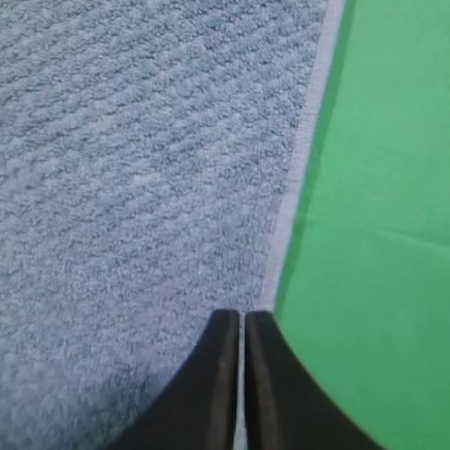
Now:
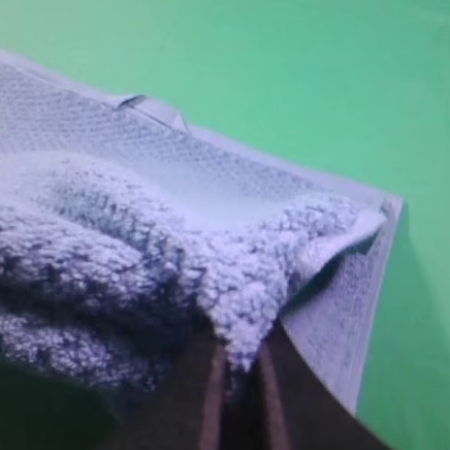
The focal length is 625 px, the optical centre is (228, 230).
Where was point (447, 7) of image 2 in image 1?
out of view
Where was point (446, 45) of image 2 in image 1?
out of view
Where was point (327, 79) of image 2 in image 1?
out of view
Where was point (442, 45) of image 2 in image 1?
out of view
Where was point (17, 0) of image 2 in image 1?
out of view
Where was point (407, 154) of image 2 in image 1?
out of view
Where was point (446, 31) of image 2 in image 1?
out of view
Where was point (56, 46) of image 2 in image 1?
out of view
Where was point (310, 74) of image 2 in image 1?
out of view
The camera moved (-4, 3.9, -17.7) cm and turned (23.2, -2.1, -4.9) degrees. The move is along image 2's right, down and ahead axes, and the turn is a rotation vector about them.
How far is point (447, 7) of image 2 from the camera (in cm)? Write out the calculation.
In image 1: out of view, so can't triangulate
Estimated depth ≈ 55.6 cm
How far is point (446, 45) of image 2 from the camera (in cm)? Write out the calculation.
In image 1: out of view, so can't triangulate
Estimated depth ≈ 53.7 cm
